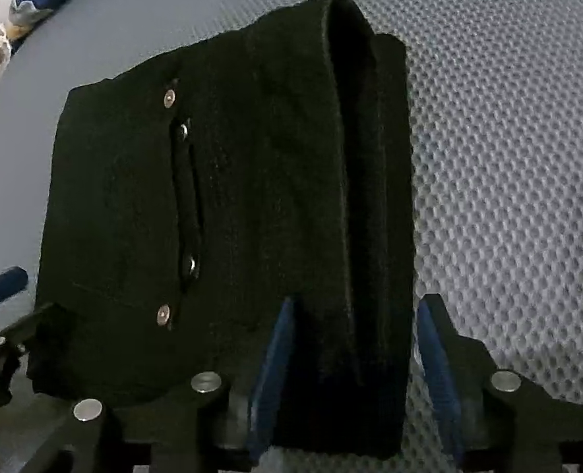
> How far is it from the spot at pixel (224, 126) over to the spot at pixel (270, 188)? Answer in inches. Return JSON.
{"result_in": 1.6}
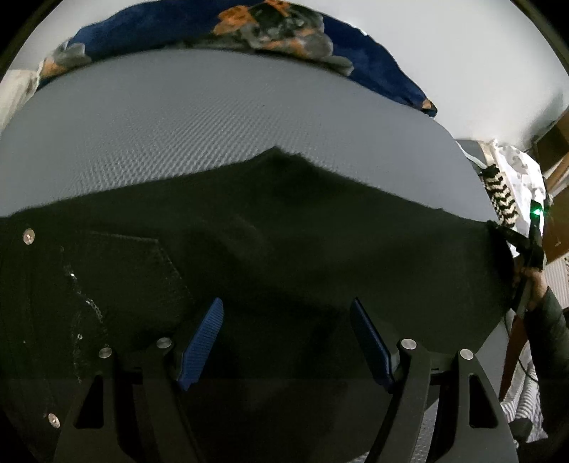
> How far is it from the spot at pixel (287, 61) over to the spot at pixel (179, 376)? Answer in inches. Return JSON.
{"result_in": 18.3}
